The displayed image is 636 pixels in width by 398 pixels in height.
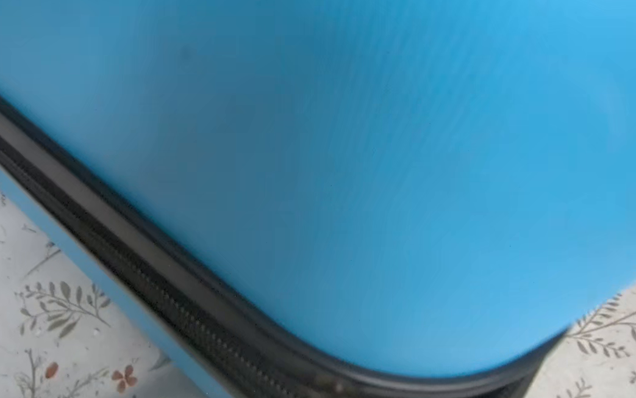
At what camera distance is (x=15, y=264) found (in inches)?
8.27

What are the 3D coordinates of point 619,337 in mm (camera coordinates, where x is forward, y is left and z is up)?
(251, -158, -72)

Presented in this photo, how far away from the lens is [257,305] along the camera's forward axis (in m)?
0.085

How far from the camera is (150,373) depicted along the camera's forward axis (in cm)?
19.1

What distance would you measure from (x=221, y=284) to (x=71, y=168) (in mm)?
49

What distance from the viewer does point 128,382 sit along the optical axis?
0.611 ft

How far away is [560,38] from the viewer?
0.164 feet

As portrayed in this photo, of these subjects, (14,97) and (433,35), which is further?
(14,97)

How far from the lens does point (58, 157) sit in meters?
0.097

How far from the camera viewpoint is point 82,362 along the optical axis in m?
0.187

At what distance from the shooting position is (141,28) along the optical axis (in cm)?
6.3

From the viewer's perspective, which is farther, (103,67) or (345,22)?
(103,67)

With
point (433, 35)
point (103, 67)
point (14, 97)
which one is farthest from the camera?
point (14, 97)

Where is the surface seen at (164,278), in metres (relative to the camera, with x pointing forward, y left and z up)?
(0.095, 0.038, -0.018)

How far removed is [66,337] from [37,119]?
145 millimetres

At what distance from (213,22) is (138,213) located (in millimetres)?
51

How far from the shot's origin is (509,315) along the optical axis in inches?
2.98

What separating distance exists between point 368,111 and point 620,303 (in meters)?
0.271

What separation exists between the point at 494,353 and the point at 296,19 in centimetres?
6.7

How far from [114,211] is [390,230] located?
0.219ft

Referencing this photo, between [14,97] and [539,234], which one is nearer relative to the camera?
[539,234]

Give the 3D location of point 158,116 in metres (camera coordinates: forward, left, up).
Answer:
(0.071, 0.029, 0.014)

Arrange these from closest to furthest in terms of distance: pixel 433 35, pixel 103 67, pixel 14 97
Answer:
pixel 433 35 < pixel 103 67 < pixel 14 97
